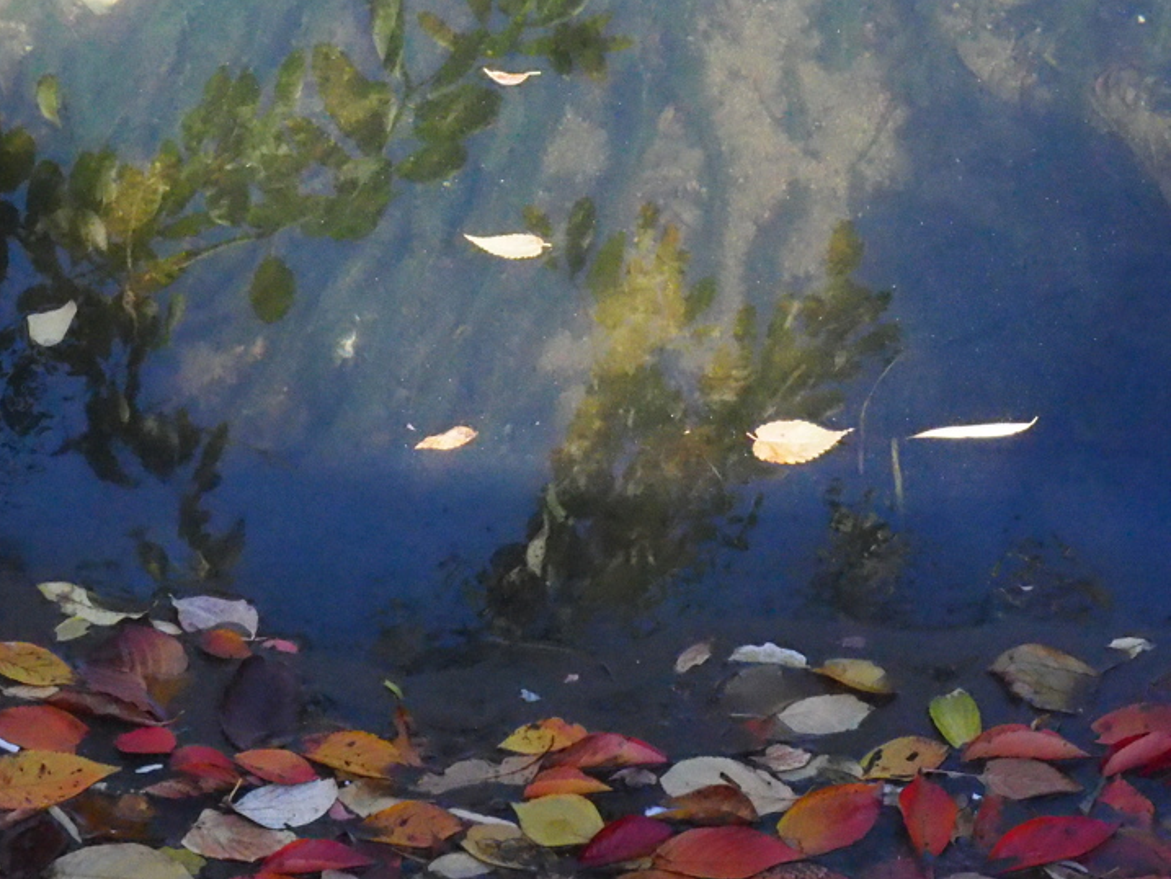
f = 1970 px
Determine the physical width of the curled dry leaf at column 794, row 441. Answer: 0.04 m
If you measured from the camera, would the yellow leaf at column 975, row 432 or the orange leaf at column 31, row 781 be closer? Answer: the orange leaf
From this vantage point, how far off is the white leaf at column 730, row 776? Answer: 1.49 m
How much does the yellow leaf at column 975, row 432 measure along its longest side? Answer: 0.11 m
